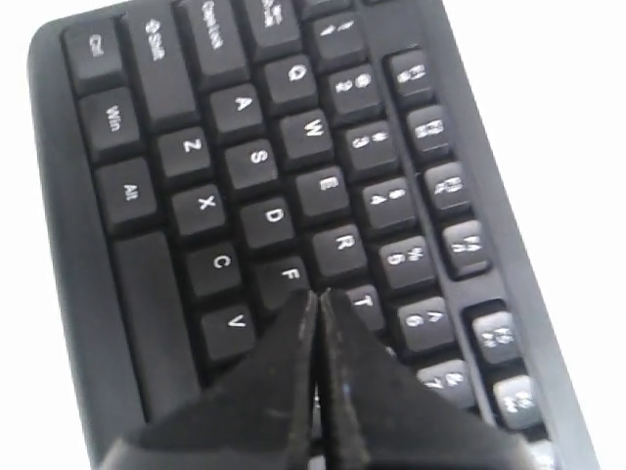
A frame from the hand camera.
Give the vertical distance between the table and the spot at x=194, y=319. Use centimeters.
1.7 cm
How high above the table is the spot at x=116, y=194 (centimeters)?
1.7 cm
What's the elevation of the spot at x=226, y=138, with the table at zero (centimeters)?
1.7 cm
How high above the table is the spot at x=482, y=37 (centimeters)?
0.0 cm
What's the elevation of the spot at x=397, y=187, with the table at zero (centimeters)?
2.0 cm
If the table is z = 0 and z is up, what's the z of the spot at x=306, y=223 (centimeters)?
1.8 cm
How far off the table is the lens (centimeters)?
16.6 cm
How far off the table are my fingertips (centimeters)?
4.3 cm
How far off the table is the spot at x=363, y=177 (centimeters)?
1.8 cm
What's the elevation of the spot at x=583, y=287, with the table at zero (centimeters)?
0.0 cm
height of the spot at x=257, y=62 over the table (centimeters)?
1.7 cm
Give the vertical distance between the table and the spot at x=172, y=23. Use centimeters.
1.7 cm
